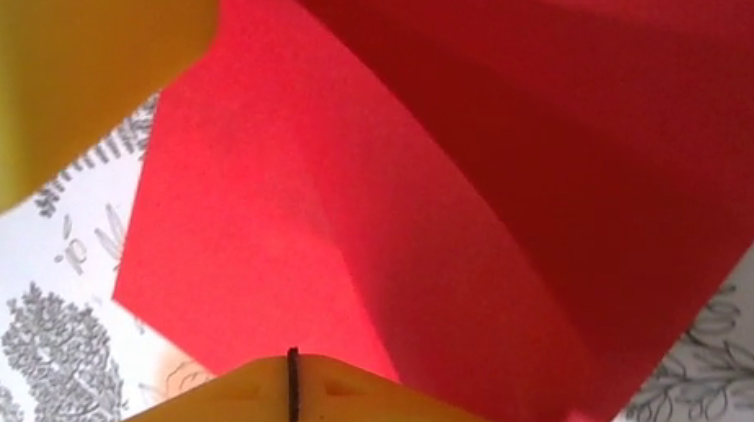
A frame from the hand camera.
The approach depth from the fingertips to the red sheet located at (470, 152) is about 0.015 m.
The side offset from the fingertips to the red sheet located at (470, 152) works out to 0.026 m to the right.
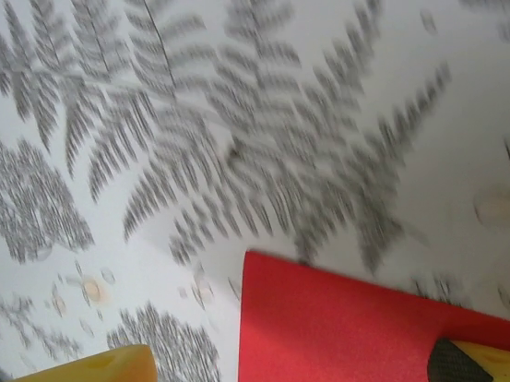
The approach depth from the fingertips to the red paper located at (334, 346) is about 0.009 m.
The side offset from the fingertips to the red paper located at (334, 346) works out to 0.011 m to the right.
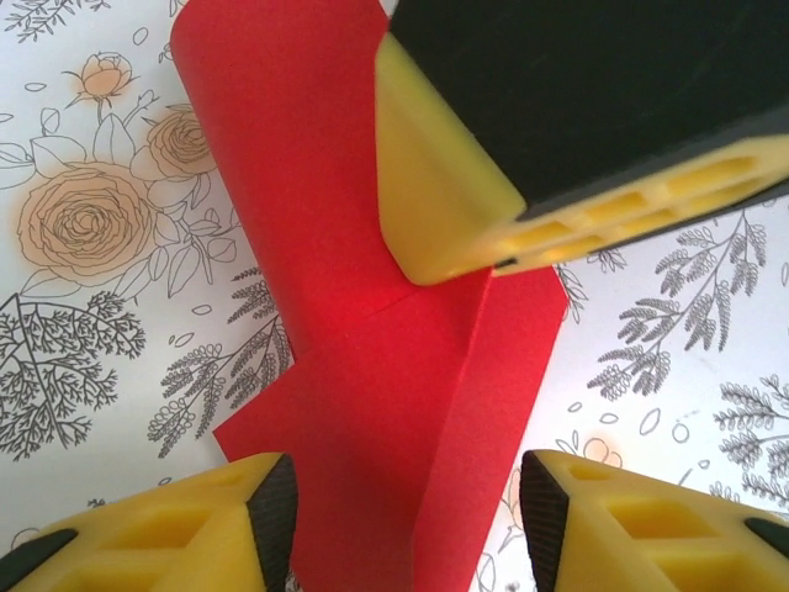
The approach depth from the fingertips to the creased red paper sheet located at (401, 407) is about 0.008 m.
